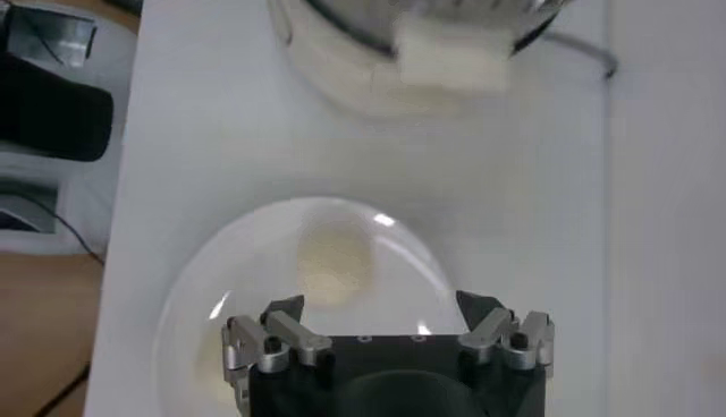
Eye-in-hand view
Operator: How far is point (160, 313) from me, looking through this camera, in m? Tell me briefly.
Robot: Point (160, 313) appears at a camera distance of 0.378 meters.
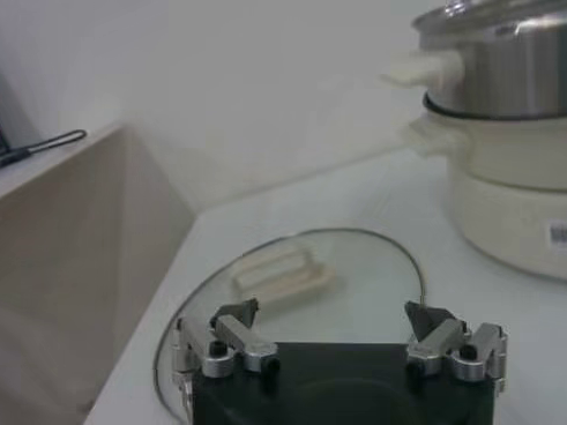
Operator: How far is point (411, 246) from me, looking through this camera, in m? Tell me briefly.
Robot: Point (411, 246) appears at a camera distance of 0.414 meters.
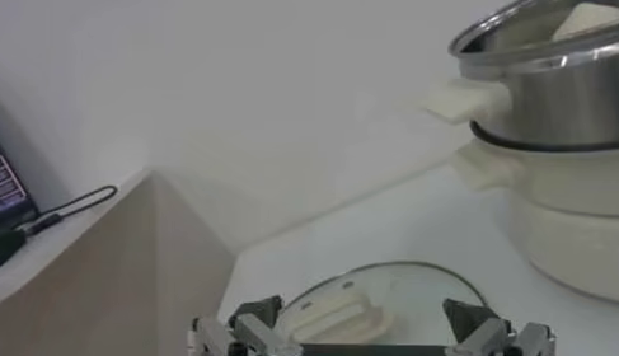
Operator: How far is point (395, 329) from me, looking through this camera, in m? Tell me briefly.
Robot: Point (395, 329) appears at a camera distance of 0.399 meters.
